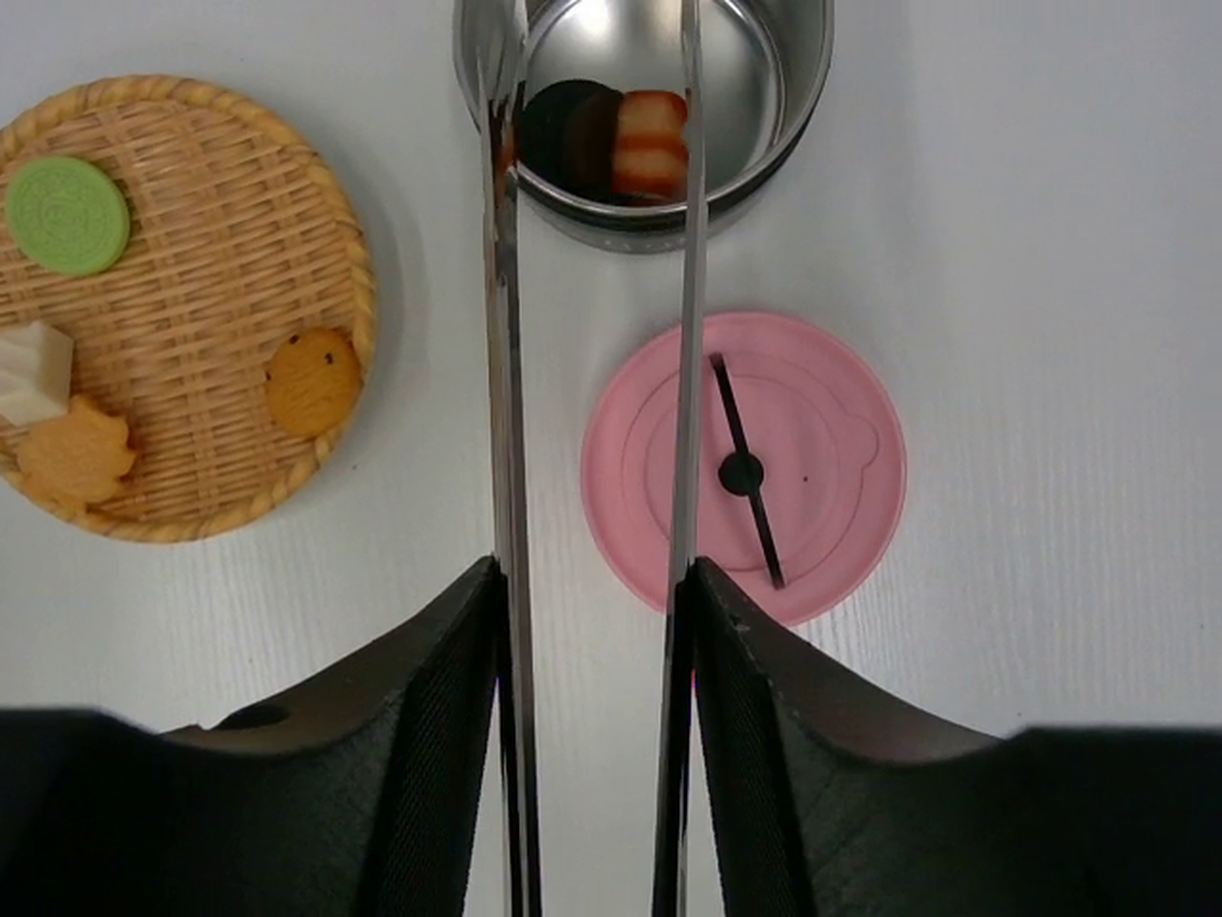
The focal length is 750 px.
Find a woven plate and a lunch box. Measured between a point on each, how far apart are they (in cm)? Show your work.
Woven plate: at (209, 287), depth ≈ 29.6 cm
Lunch box: at (764, 115), depth ≈ 28.3 cm
Offset across the image ≈ 22.8 cm
Depth offset = 29.6 − 28.3 = 1.3 cm
Total distance = √(offset across the image² + depth offset²) = √(22.8² + 1.3²) = 22.8 cm
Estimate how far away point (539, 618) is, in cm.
30.6
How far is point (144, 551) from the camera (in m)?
0.312
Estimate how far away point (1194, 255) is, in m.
0.284
